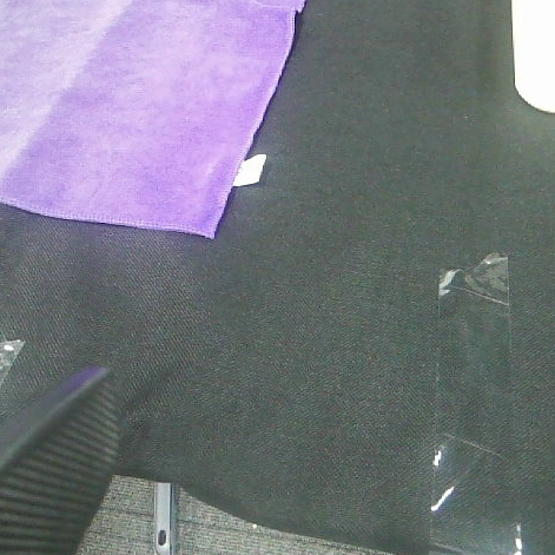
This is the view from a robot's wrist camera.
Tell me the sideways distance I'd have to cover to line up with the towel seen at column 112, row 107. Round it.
Looks like 17cm to the left.
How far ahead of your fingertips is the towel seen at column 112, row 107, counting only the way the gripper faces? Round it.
The towel seen at column 112, row 107: 40cm.
